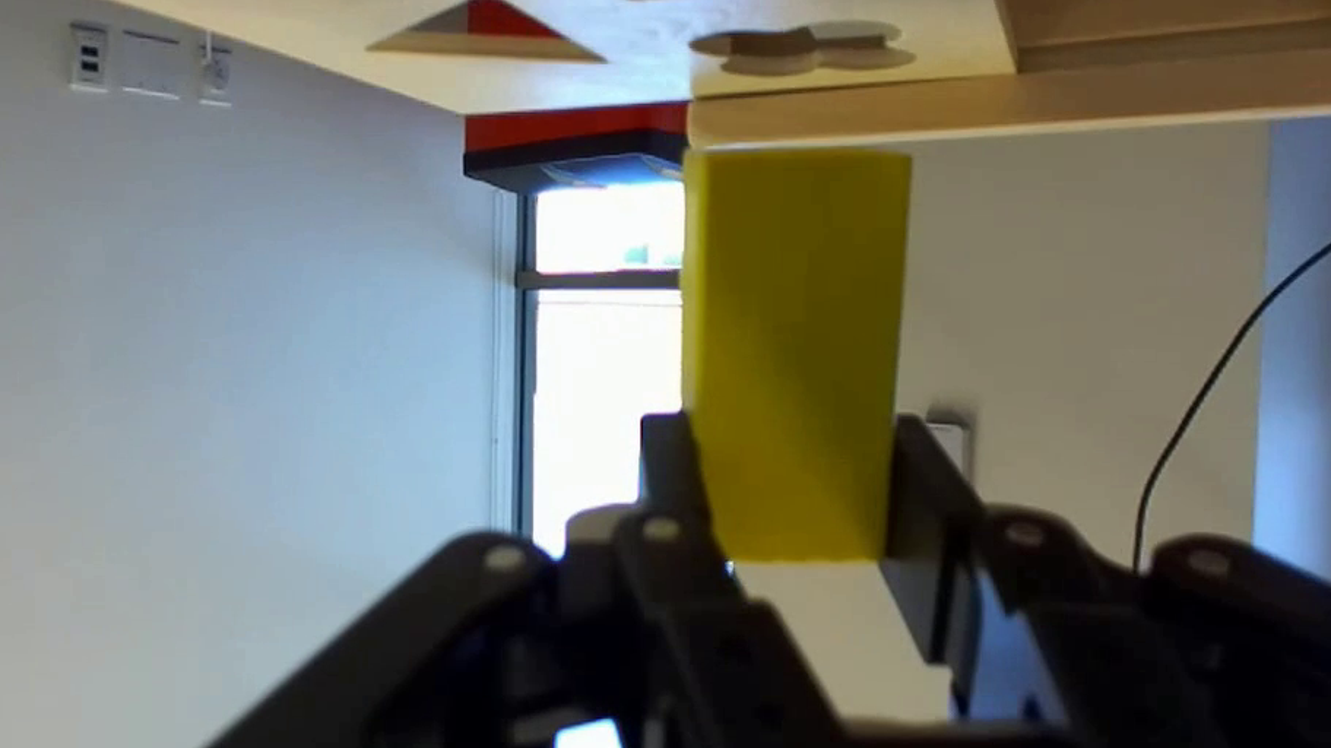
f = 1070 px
Prompt: how long is the thing, the yellow block
[millimeters] Number only.
Response: 61

Prompt: The yellow block: how wide (millimeters)? Number only.
Response: 32

Prompt: How far is the yellow block from me, looking through this camera (millimeters)? Number only.
Response: 157

